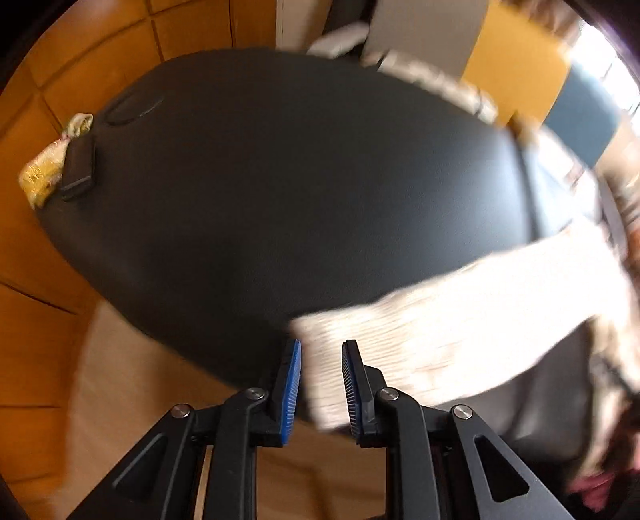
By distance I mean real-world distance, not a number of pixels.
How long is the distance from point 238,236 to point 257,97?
0.269 m

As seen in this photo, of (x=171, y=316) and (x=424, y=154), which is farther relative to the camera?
(x=424, y=154)

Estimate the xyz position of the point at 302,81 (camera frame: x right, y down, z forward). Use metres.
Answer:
(-0.029, -0.361, 0.336)

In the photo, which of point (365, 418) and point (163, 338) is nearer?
point (365, 418)

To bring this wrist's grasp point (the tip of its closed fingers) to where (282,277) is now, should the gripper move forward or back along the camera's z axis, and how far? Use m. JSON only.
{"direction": "forward", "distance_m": 0.084}

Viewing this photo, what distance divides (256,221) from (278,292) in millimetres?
76

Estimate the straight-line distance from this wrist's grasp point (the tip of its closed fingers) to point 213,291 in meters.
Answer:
0.121

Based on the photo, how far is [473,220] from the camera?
0.258 m

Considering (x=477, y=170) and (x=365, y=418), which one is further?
(x=477, y=170)

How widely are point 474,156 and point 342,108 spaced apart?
0.228 metres

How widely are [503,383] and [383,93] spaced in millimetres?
483

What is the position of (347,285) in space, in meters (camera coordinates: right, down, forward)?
(0.025, 0.004, 0.217)

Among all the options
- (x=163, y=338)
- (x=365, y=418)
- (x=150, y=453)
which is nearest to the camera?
(x=150, y=453)

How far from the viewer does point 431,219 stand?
251 mm

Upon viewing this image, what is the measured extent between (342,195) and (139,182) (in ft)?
0.853

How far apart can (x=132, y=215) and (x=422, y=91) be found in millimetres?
556

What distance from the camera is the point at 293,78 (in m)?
0.339

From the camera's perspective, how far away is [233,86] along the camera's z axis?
0.323 m

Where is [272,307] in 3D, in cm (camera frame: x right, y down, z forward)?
(-3.9, 2.2, 20.5)

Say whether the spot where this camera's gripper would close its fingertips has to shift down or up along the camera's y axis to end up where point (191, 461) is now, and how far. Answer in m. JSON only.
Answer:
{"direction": "down", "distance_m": 0.020}

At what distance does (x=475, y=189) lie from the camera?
0.279 metres

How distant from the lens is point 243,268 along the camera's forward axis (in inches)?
8.45

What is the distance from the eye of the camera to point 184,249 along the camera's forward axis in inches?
8.42

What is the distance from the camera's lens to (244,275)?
0.213 m

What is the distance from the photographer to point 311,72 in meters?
0.352

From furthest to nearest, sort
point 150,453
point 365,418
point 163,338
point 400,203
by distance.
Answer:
point 400,203, point 163,338, point 365,418, point 150,453

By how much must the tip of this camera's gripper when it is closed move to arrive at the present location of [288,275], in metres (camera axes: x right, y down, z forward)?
(-0.026, -0.040, 0.086)
